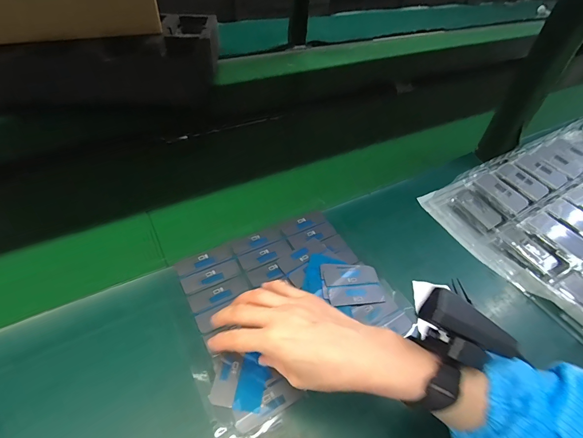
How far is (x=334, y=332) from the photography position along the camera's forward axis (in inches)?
10.25

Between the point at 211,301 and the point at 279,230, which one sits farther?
the point at 279,230

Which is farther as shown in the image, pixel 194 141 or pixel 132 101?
pixel 194 141

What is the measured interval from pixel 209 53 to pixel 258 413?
77.0 cm

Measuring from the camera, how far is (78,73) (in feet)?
2.236

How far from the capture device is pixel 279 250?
1.431 ft

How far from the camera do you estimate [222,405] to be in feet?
1.006

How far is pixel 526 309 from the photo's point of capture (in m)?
0.410

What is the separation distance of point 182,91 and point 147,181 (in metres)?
0.230

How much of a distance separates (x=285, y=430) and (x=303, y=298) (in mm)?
123

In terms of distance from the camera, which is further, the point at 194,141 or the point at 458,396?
the point at 194,141

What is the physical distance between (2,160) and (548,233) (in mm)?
1034

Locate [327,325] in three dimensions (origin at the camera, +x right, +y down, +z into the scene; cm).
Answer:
(2.9, 8.8, 26.6)

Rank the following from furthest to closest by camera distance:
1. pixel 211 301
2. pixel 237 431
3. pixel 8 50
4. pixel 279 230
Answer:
pixel 8 50
pixel 279 230
pixel 211 301
pixel 237 431

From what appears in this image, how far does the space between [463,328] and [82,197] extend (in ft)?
2.518

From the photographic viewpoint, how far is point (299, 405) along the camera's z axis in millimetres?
311

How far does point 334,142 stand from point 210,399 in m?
0.893

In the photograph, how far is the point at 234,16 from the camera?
1248 mm

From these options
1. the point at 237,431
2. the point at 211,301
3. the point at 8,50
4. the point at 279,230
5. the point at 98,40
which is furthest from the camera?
the point at 98,40

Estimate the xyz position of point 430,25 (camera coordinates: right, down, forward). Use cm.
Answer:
(57.8, -80.3, 133.8)

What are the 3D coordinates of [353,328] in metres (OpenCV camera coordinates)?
(0.051, 0.090, 0.265)

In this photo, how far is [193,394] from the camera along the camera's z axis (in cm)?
31.2

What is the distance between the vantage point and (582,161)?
1.876 ft
